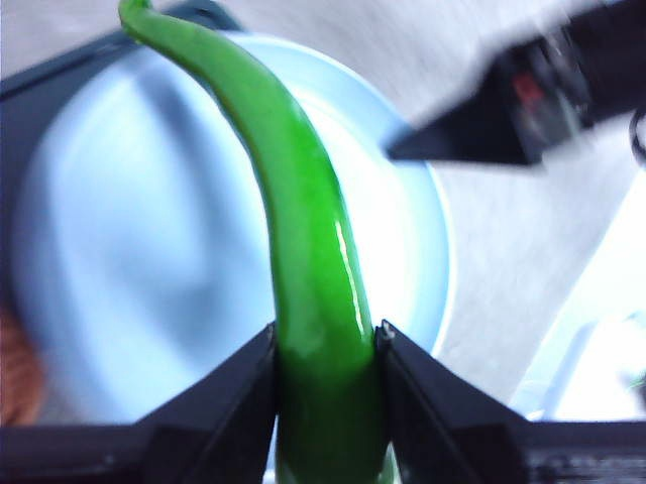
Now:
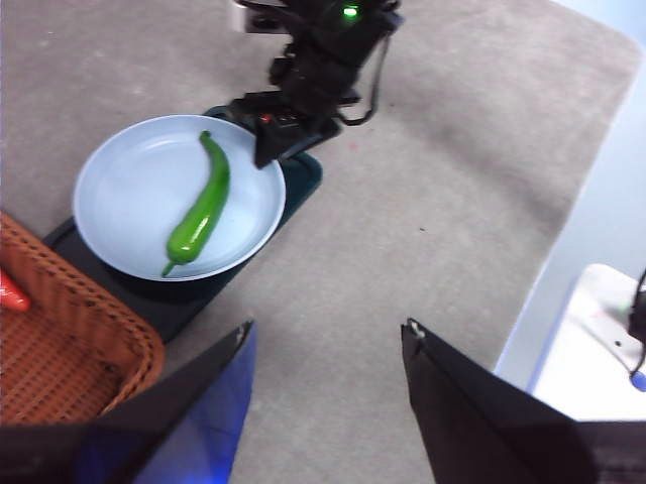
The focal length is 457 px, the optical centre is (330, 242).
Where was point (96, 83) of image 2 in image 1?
out of view
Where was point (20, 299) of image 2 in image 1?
out of view
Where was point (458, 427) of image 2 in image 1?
on the gripper
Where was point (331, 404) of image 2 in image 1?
hidden
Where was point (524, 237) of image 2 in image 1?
[548, 272]
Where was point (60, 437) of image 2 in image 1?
on the gripper
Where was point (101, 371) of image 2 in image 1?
out of view
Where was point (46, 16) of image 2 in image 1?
out of view
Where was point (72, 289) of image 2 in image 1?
out of view
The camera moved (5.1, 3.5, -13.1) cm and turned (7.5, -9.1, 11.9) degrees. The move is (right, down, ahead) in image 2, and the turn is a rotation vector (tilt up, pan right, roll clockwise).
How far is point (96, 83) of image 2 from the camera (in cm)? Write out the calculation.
Same point in image 1: out of view, so can't triangulate
Depth by eye ≈ 55.0 cm
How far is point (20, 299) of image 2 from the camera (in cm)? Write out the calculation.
Same point in image 1: out of view, so can't triangulate
Depth by eye ≈ 38.4 cm
